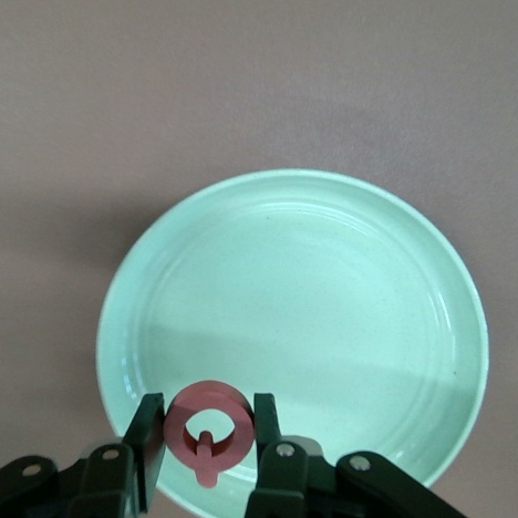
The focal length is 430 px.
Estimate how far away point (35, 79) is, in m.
0.222
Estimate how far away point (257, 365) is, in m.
0.238
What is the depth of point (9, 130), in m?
0.227
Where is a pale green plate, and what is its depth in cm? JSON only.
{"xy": [301, 286], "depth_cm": 23.1}
